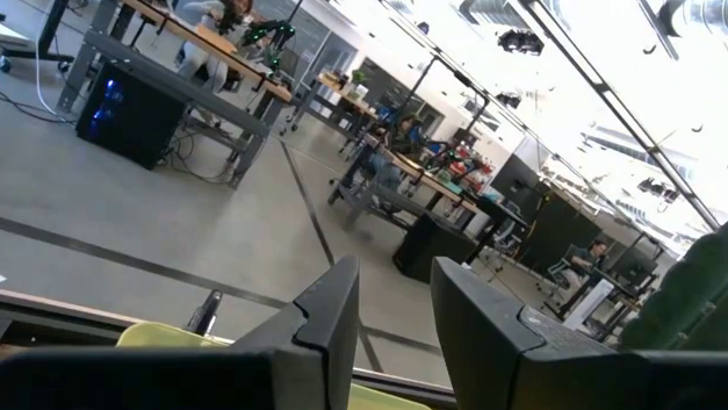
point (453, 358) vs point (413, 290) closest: point (453, 358)
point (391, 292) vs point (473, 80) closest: point (391, 292)
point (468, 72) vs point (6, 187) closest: point (6, 187)
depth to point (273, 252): 7.5 ft
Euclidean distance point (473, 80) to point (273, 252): 9.6 ft
